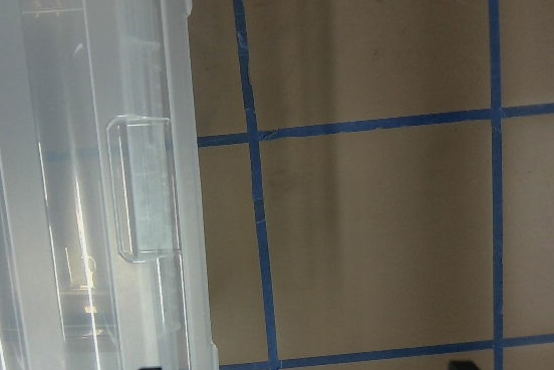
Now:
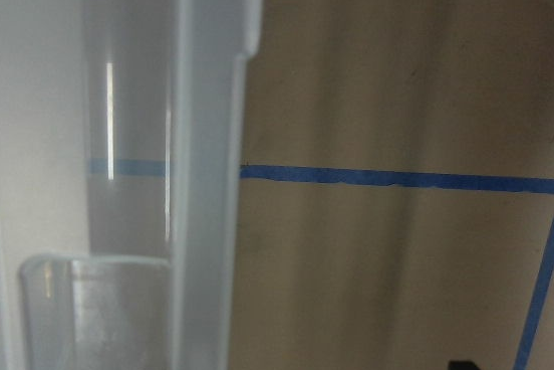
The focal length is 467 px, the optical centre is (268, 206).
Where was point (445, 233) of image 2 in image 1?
[419, 158]
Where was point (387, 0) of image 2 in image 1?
[350, 12]
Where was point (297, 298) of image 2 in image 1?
[325, 219]
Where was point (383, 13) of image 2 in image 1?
[349, 20]
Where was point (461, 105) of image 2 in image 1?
[410, 69]
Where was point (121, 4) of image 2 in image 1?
[190, 39]
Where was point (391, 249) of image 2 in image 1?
[384, 174]
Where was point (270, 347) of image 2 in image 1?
[312, 260]
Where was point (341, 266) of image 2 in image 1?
[352, 192]
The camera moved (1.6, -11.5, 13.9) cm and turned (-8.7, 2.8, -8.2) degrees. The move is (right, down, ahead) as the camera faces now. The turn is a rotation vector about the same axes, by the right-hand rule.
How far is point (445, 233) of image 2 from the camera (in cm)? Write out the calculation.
Same point in image 1: (419, 158)
Lens distortion: small
Without the rotation = (419, 158) rotated by (8.7, -2.8, 8.2) degrees = (408, 107)
Shift in y = 107 - 233 = -126 px
Pixels from centre = 107 - 206 = -99 px
Depth = (focal length · move down - pixels from centre · move ahead) / shift = (467 · (-11.5) - (-99) · 13.9) / (-126) = (-5370.5 - (-1376.1)) / (-126) = -3994.4 / (-126) = 31.7 cm
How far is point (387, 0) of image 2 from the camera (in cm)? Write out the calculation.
Same point in image 1: (350, 12)
Lens distortion: small
Without the rotation = (350, 12) rotated by (8.7, -2.8, 8.2) degrees = (366, -61)
Shift in y = -61 - 0 = -61 px
Pixels from centre = -61 - 206 = -267 px
Depth = (focal length · move down - pixels from centre · move ahead) / shift = (467 · (-11.5) - (-267) · 13.9) / (-61) = (-5370.5 - (-3711.3)) / (-61) = -1659.2 / (-61) = 27.2 cm
